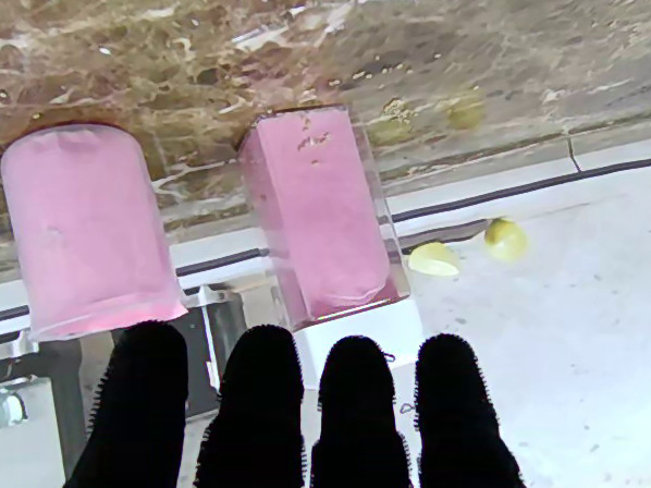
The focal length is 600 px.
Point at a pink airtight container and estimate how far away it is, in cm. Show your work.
Pixel: (80, 195)
Edges: (70, 125), (110, 329)
Apparent span = sqrt((110 - 70)^2 + (329 - 125)^2) = 208 px
True span: about 8.3 cm
Depth = focal length * true span / apparent span = 600 * 8.3 / 208 = 23.9 cm
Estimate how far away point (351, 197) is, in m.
0.295
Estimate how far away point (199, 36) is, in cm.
20.4
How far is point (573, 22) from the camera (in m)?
0.279
